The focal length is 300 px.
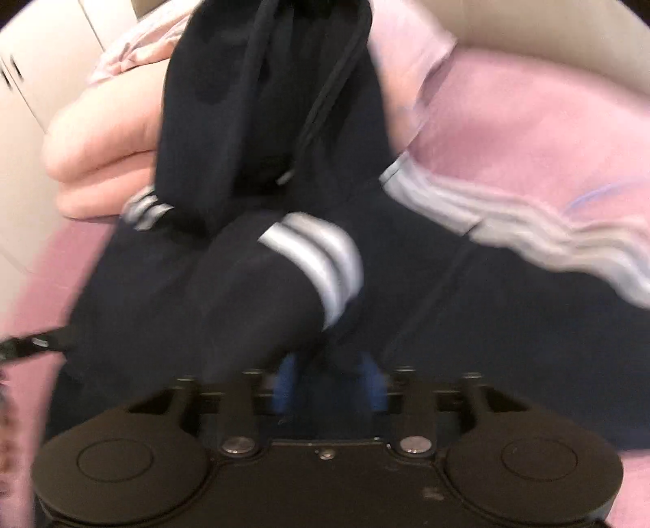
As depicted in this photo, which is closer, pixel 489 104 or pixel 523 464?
pixel 523 464

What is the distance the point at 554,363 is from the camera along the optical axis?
16.2 cm

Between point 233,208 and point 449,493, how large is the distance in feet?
0.85

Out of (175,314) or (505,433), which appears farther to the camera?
(175,314)

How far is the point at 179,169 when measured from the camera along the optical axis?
0.24 meters

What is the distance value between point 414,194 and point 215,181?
0.580 feet

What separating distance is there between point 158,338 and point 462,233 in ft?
0.93

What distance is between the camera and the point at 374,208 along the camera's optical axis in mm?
266

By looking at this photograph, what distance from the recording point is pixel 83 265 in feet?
1.19

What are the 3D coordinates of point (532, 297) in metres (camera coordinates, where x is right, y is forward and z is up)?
(0.154, 0.192, -0.012)

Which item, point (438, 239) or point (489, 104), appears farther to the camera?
point (489, 104)

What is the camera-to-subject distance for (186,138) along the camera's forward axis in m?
0.23

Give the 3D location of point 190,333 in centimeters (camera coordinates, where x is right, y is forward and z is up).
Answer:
(-11.8, 23.3, -4.4)

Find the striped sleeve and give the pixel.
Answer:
(317, 260)

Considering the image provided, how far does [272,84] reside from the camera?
0.731ft

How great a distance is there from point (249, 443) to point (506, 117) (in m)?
0.48

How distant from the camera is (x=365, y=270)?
23.4 centimetres

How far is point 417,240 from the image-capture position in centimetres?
24.3
